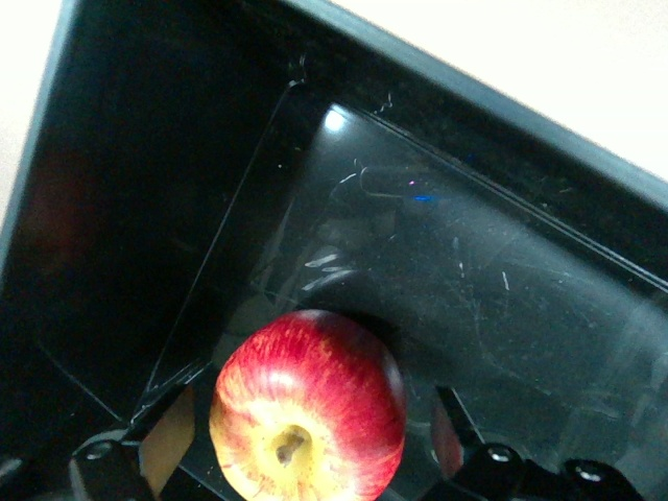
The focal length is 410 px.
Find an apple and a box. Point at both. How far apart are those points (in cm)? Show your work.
Apple: pixel (308, 408), depth ≈ 12.8 cm
Box: pixel (158, 188), depth ≈ 14.0 cm
Difference in the image plane ≈ 9.0 cm
Depth difference = 14.0 − 12.8 = 1.2 cm
Total distance = √(difference in the image plane² + depth difference²) = √(9.0² + 1.2²) = 9.1 cm
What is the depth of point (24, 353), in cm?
12.7
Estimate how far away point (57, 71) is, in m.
0.089
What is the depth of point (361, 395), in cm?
13.1
